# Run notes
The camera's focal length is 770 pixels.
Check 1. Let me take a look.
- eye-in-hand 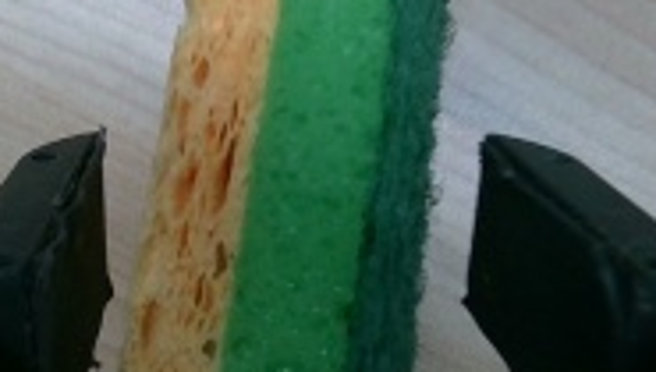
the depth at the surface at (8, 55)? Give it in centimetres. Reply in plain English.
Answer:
Estimated at 16.1 centimetres.
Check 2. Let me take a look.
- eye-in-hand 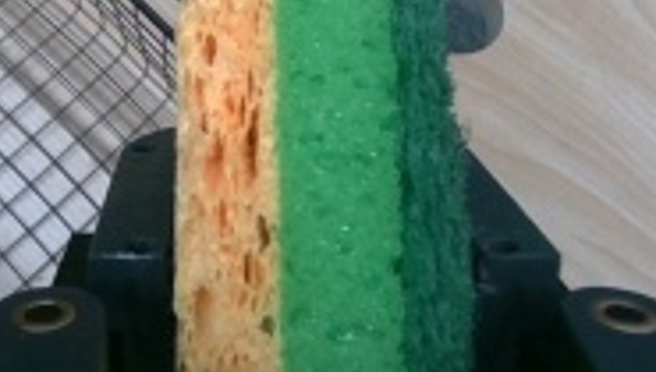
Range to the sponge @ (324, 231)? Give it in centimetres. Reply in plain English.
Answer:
Maybe 7.0 centimetres.
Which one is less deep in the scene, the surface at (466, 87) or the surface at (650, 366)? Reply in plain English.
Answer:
The surface at (650, 366), by the look of it.
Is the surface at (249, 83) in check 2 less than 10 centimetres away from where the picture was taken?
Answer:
Yes.
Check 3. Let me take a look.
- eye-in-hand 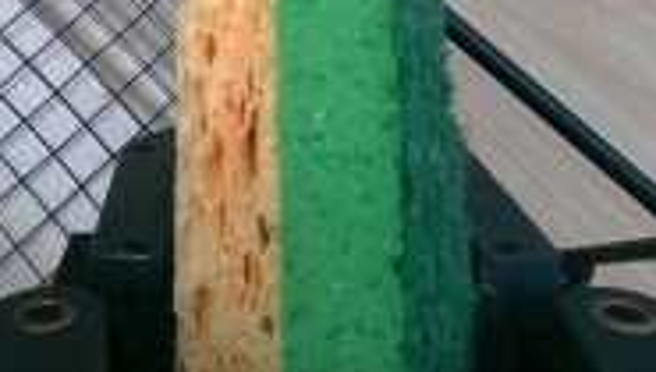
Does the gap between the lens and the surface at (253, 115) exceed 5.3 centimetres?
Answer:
Yes.
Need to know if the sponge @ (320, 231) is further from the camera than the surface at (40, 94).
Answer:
No.
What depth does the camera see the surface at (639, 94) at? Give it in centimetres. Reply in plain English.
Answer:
Close to 26.5 centimetres.
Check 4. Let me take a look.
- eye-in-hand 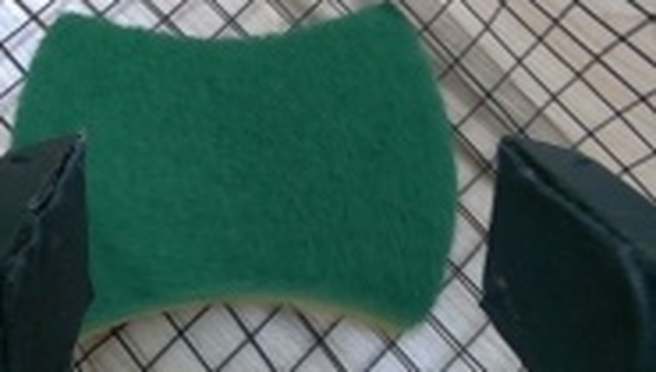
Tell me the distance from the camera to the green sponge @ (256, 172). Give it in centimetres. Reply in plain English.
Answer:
Close to 17.1 centimetres.
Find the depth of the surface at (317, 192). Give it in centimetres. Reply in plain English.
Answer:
Close to 17.1 centimetres.
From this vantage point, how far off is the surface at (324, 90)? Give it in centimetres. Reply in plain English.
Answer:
Somewhere near 17.5 centimetres.
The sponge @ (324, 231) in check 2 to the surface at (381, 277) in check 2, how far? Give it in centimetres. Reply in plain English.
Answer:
Around 0.6 centimetres, point to point.
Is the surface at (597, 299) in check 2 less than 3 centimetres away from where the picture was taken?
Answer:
No.
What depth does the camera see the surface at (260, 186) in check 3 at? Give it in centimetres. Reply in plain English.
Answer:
Roughly 7.0 centimetres from the viewpoint.
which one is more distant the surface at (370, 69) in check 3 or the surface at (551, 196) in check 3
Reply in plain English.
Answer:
The surface at (551, 196) in check 3.
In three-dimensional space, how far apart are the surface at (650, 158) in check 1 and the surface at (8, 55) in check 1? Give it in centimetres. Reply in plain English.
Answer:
The distance is about 14.3 centimetres.
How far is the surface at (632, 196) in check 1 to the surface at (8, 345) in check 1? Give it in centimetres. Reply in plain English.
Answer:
Roughly 14.6 centimetres.
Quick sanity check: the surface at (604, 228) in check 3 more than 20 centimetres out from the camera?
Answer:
Yes.
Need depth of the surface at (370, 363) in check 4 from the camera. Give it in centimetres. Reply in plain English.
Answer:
Its depth is about 19.5 centimetres.
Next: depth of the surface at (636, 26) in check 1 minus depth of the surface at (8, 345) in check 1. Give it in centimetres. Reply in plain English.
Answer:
Roughly 10.8 centimetres farther from the camera.
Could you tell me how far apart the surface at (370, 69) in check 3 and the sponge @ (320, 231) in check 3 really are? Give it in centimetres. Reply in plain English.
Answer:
Best guess: 1.7 centimetres.
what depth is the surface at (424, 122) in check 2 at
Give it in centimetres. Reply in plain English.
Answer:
Roughly 7.4 centimetres.
